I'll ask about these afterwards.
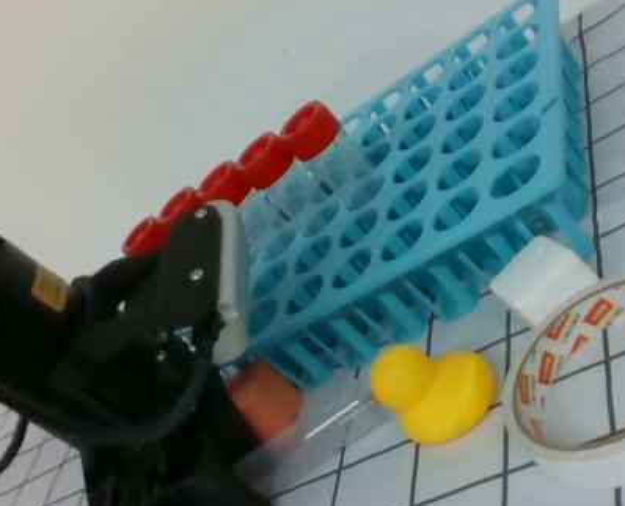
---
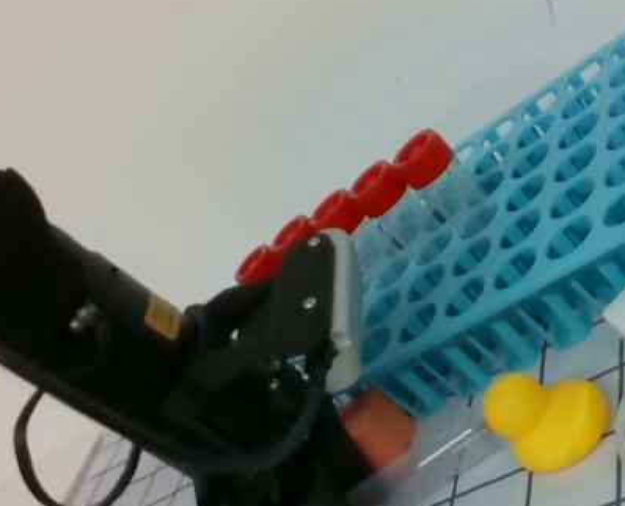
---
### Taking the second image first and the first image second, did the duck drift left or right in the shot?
Left.

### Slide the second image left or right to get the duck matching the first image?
Left.

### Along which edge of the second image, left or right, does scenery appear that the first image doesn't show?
Left.

